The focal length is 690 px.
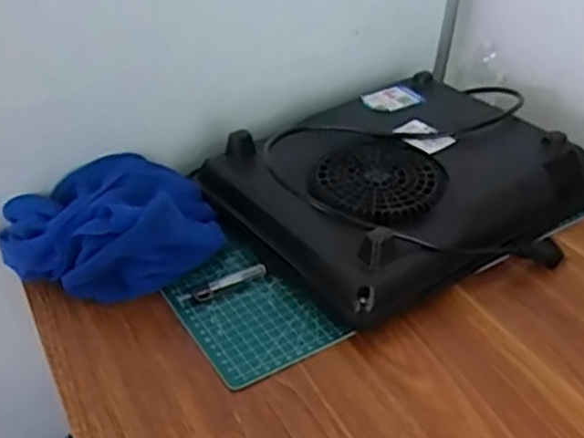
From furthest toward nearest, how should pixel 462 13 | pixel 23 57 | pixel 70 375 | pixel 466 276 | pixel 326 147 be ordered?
1. pixel 462 13
2. pixel 326 147
3. pixel 466 276
4. pixel 70 375
5. pixel 23 57

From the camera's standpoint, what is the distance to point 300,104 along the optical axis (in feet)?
2.861

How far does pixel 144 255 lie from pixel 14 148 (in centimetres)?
17.8

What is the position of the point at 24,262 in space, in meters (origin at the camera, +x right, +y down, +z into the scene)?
(-0.252, 0.041, 0.645)

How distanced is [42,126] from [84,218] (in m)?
0.094

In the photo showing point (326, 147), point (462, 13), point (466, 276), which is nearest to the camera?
point (466, 276)

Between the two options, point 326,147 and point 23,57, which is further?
point 326,147

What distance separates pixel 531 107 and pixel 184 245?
46.3 cm

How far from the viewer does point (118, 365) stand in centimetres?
55.5

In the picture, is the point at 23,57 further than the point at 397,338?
No

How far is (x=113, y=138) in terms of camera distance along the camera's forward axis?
73.8 cm

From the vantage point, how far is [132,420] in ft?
1.638

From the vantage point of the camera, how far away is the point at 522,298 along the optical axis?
614 millimetres

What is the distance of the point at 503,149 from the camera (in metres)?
0.702

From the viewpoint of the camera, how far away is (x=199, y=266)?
64.8cm

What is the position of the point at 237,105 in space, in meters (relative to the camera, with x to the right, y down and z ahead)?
(-0.065, -0.136, 0.829)

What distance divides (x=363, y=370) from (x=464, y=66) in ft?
1.640

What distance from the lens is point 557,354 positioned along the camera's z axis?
1.829ft

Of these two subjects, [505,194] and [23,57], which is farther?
[505,194]

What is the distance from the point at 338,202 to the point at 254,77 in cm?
24.1

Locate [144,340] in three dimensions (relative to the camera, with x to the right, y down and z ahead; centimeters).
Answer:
(-12.3, 10.2, 57.7)

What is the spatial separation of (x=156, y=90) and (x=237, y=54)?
105 mm

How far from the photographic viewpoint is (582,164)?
708 mm
